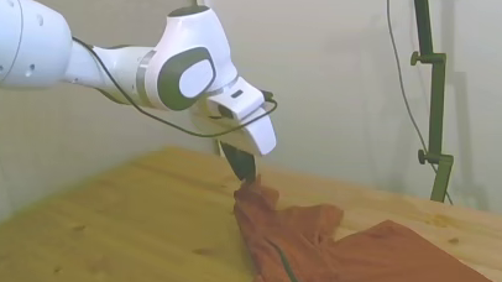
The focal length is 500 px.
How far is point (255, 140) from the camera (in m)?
0.791
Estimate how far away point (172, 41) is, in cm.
73.0
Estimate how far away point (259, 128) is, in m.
0.791
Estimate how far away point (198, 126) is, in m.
0.934
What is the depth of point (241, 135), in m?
0.823
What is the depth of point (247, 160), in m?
0.890
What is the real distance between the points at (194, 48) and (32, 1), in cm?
25.0
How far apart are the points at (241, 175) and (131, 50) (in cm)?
32.2
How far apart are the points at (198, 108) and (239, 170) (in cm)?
16.5
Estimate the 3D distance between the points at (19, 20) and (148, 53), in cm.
24.0
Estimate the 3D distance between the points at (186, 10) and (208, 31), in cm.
4.7
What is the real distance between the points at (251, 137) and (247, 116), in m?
0.034
